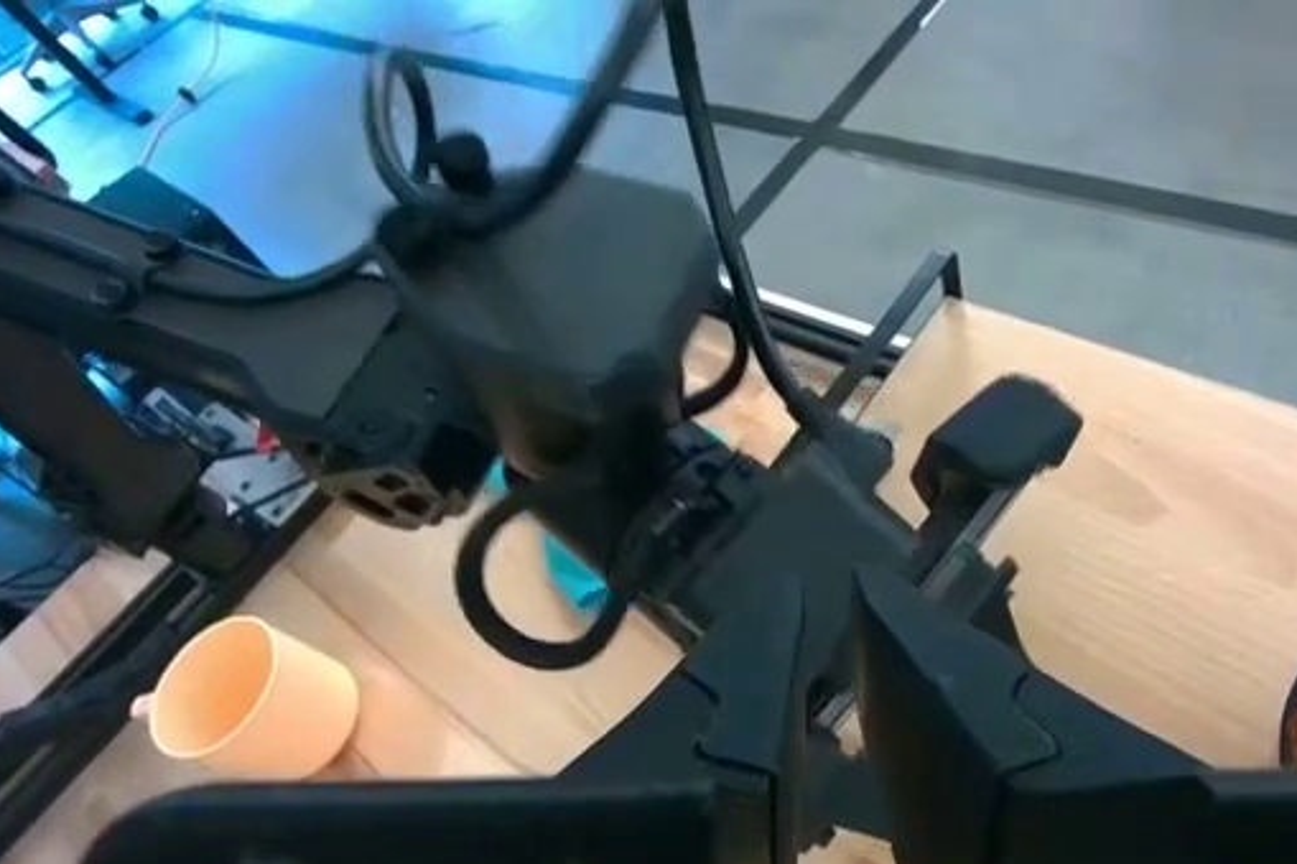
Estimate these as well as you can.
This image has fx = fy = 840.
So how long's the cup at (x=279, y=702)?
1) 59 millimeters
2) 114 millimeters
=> 2) 114 millimeters
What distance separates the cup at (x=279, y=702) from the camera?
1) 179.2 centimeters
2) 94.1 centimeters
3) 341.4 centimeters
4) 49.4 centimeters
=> 4) 49.4 centimeters
